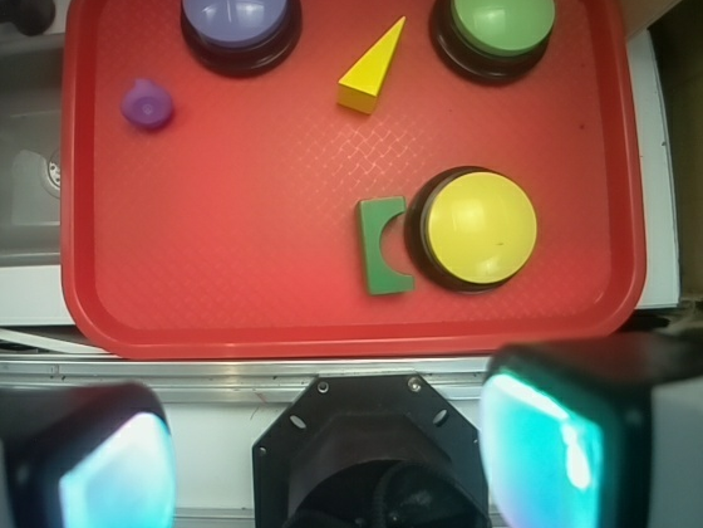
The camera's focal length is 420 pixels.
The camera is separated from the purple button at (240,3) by 25.8 cm.
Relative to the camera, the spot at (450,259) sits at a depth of 26.5 cm.
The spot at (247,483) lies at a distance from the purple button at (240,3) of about 32.2 cm.
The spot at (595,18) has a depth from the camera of 30.7 cm.
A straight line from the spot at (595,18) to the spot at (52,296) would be 45.5 cm long.
